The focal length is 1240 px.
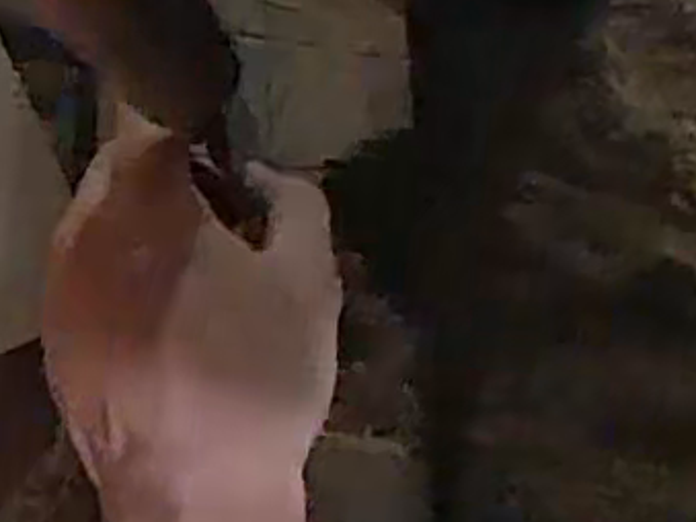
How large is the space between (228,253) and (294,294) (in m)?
0.020

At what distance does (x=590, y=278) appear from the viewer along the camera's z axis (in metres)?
0.560

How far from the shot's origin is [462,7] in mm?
543

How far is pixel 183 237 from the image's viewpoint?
1.062 ft

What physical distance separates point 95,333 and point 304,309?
0.181 ft

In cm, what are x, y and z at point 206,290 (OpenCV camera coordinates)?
(-3.7, 0.8, 31.9)

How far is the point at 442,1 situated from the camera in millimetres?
542

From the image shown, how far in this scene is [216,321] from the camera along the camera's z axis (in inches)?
12.43

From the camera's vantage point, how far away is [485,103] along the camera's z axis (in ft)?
1.812

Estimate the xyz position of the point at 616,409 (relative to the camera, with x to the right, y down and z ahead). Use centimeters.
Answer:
(11.3, 6.5, 54.9)

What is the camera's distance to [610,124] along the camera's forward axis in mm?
563

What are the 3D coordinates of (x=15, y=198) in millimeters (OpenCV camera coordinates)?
(-129, -24, 471)

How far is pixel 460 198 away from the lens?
0.554 meters

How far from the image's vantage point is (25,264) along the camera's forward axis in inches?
18.76
